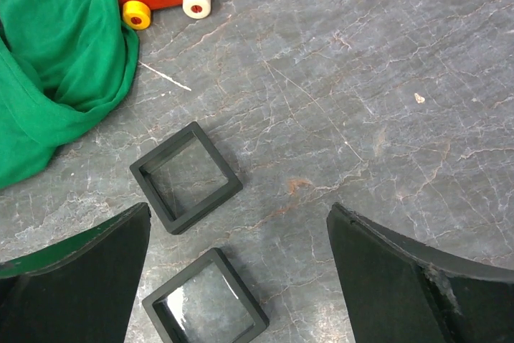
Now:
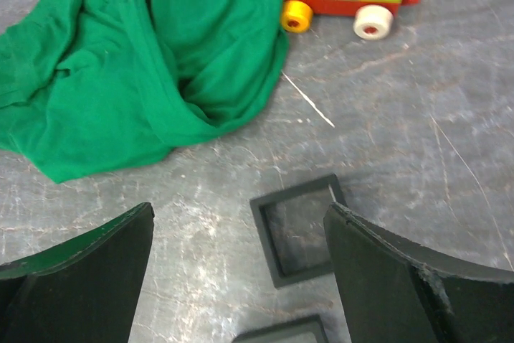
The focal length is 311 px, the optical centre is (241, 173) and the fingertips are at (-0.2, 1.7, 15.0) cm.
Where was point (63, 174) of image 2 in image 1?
out of view
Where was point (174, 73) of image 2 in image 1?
[37, 82]
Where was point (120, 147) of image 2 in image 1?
out of view
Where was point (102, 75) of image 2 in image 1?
out of view
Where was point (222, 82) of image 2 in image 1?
[84, 79]
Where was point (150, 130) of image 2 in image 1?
[25, 136]
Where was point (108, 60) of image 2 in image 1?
out of view
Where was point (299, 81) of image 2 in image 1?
[154, 65]
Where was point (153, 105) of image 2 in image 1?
[20, 110]
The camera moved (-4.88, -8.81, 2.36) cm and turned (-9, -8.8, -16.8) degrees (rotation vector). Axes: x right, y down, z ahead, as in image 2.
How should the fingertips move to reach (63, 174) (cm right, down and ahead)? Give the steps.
In image 1: out of view, so can't triangulate
Depth by eye ≈ 27.9 cm
Right of the camera = (x - centre x) · depth / focal length = (63 - 241) · 27.9 / 311 = -16.0 cm
Down from the camera = (y - centre y) · depth / focal length = (174 - 173) · 27.9 / 311 = 0.1 cm
From the fingertips = (right, down, depth) - fingertips = (-16.0, 0.1, 27.9) - (-0.2, 1.7, 15.0) = (-15.8, -1.6, 12.9) cm
Would the fingertips close on that exact spot? no
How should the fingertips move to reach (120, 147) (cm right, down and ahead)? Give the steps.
In image 1: out of view, so can't triangulate
Depth by eye ≈ 27.2 cm
Right of the camera = (x - centre x) · depth / focal length = (120 - 241) · 27.2 / 311 = -10.6 cm
Down from the camera = (y - centre y) · depth / focal length = (147 - 173) · 27.2 / 311 = -2.3 cm
From the fingertips = (right, down, depth) - fingertips = (-10.6, -2.3, 27.2) - (-0.2, 1.7, 15.0) = (-10.4, -4.0, 12.2) cm
Would the fingertips close on that exact spot? no
